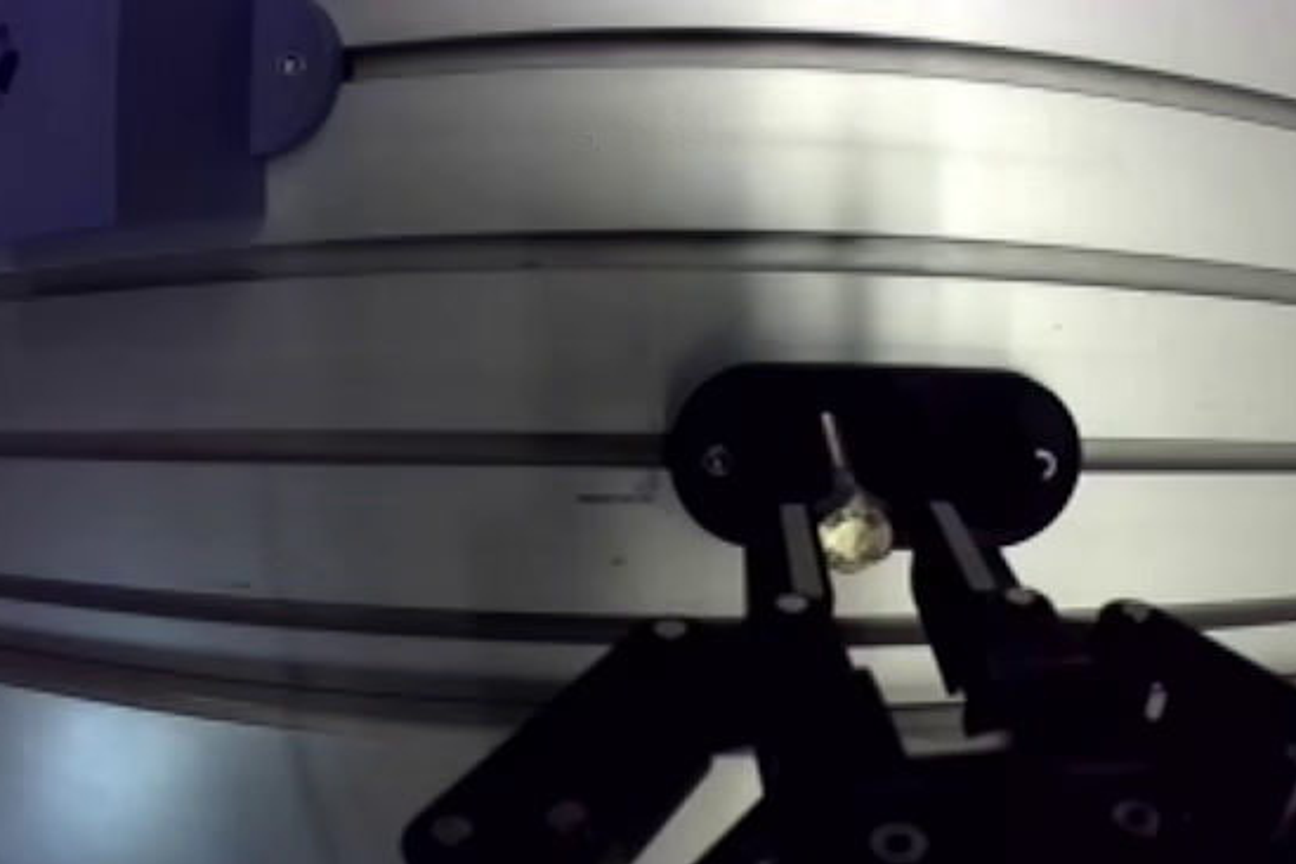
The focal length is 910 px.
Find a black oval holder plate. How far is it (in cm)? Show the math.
Position in the image: (959, 435)
Edge pixels: (664, 452), (1079, 458)
Span in the image = √((1079 - 664)² + (458 - 452)²) = 415 px
Physical span ≈ 10.5 cm
Distance = focal length × physical span / span in the image = 910 × 10.5 / 415 = 23.0 cm
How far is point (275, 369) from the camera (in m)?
0.221
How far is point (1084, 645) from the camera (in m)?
0.121
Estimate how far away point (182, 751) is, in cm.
23.9
